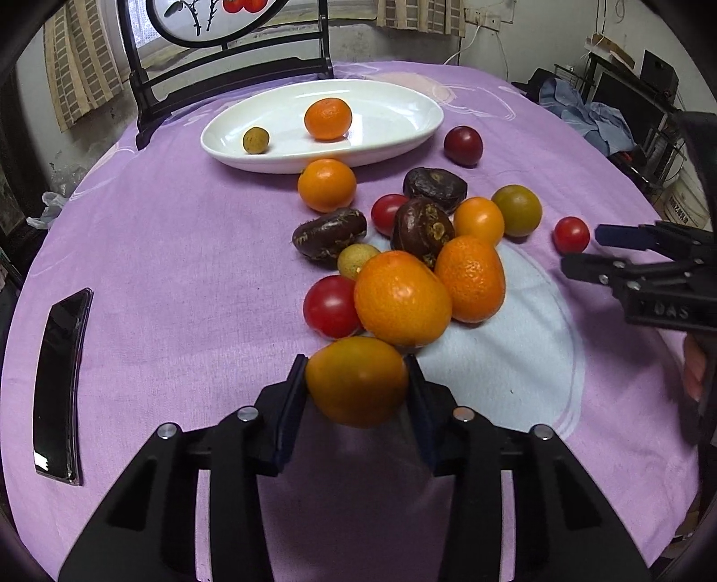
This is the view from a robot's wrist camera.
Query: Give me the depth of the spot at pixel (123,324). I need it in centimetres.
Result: 14 cm
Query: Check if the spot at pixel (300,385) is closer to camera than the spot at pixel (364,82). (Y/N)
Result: Y
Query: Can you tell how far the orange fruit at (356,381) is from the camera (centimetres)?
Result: 9 cm
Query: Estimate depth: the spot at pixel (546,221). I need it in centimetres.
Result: 19 cm
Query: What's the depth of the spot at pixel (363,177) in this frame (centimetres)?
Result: 21 cm
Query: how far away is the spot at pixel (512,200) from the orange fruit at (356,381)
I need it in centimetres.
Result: 15 cm
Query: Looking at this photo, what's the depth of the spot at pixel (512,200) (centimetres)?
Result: 16 cm
